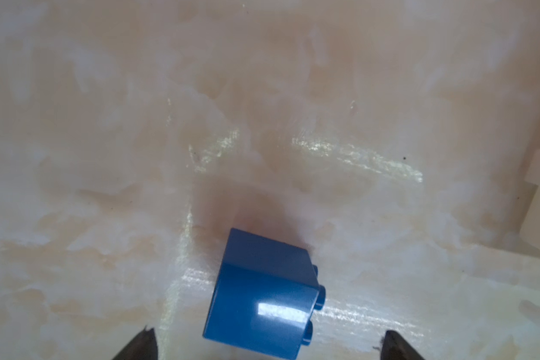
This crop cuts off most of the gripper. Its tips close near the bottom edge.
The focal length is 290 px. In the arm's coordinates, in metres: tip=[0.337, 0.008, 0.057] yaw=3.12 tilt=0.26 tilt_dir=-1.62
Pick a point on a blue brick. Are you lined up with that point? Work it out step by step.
Blue brick: at (267, 296)
Going straight down, the gripper lands at: (265, 312)
Offset right in the picture ≈ 0.000 m
Offset up in the picture ≈ 0.006 m
Picture right, in the arm's axes = (cos(yaw), sin(yaw)) = (cos(3.12), sin(3.12)) = (-1.000, 0.022)
Picture up, in the arm's axes = (-sin(yaw), cos(yaw)) = (-0.022, -1.000)
Move = offset right × picture right + offset up × picture up = 0.000 × (-1.000, 0.022) + 0.006 × (-0.022, -1.000) = (0.000, -0.006) m
Goal = tip + move = (0.337, 0.008) + (0.000, -0.006) = (0.337, 0.002) m
Distance to move = √(0.000² + (-0.006)²) = 0.006 m
Lined up (within 0.02 m)? 0.006 < 0.02, so yes
